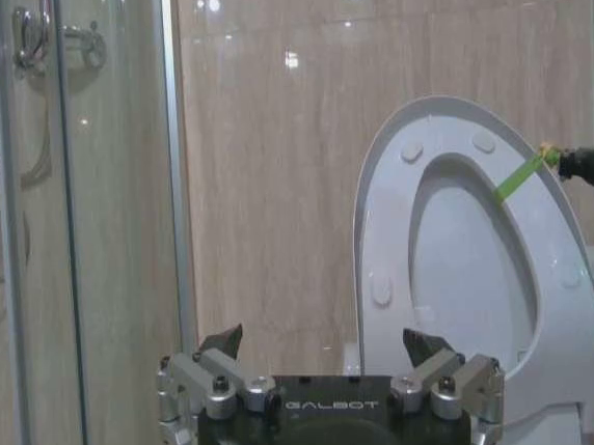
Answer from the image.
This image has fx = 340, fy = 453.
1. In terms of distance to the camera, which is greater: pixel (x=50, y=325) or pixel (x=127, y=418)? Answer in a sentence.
Of pixel (x=50, y=325) and pixel (x=127, y=418), the more remote from the camera is pixel (x=127, y=418).
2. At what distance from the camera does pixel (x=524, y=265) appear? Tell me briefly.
Pixel (x=524, y=265) appears at a camera distance of 0.547 m.
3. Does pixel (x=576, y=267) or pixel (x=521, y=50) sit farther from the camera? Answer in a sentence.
Seen from the camera, of pixel (x=576, y=267) and pixel (x=521, y=50) the further one is pixel (x=521, y=50).
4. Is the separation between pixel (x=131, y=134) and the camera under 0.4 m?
no
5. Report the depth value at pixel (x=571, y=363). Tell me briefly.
Pixel (x=571, y=363) lies at roughly 0.465 m from the camera.
